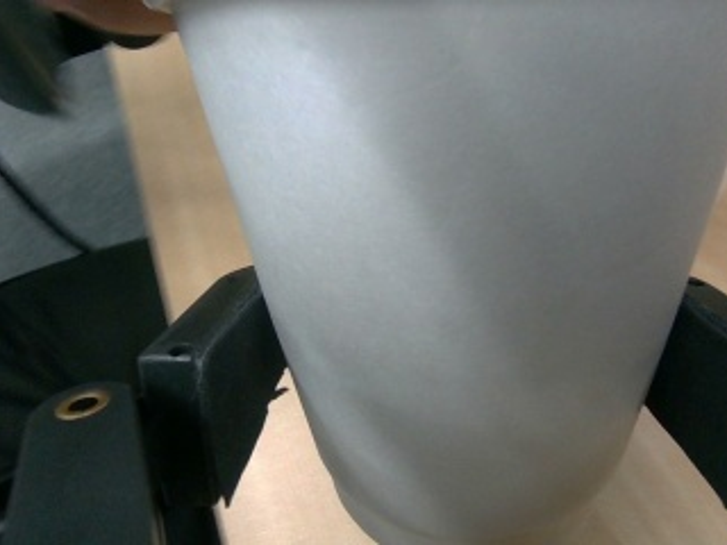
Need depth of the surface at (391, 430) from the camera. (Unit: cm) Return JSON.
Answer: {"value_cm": 7}
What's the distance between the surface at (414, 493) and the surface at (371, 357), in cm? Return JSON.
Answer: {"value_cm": 3}
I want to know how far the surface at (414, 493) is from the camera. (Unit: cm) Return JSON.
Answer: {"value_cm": 8}
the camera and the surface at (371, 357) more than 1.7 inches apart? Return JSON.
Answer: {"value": true}
